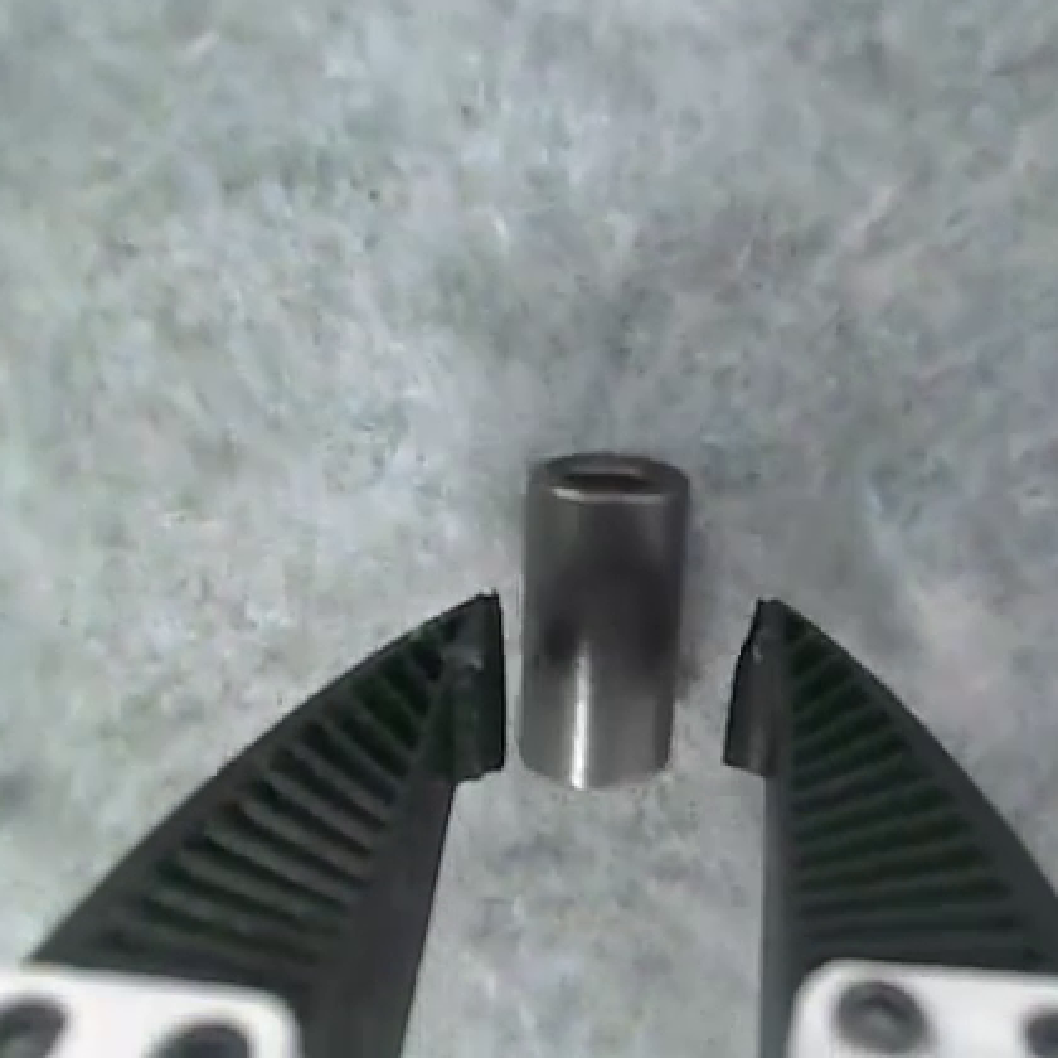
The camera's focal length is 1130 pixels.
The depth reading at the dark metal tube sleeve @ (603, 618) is 11.9 cm.
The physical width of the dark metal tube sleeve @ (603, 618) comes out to 1.7 cm.
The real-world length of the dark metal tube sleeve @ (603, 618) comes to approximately 3.6 cm.
